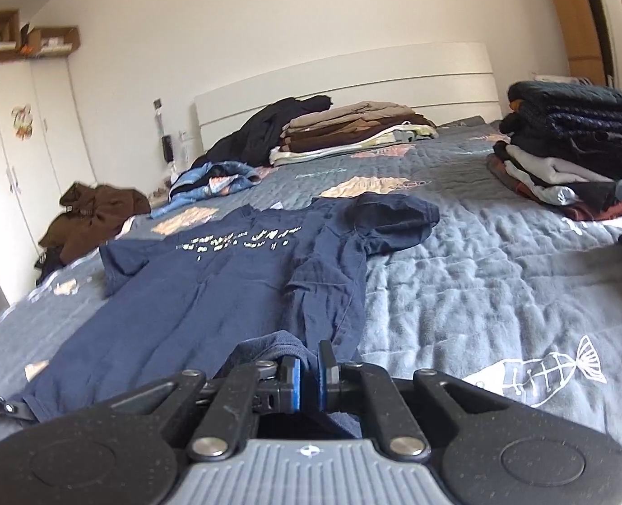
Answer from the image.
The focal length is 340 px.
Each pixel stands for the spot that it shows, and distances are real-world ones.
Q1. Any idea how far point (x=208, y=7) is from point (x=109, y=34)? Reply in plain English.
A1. They're about 2.9 feet apart.

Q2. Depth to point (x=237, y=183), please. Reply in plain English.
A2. It's roughly 3.7 feet from the lens.

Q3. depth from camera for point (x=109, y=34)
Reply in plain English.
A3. It's about 5.9 feet away.

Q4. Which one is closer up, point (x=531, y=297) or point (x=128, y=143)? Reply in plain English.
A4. Going with point (x=531, y=297).

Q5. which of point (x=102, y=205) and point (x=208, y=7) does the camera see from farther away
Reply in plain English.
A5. Looks like point (x=208, y=7).

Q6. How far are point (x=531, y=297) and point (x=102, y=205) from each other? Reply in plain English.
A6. It's about 4.8 feet.

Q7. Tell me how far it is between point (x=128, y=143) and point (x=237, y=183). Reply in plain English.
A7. About 5.3 feet.

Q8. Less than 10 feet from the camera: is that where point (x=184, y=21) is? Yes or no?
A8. Yes

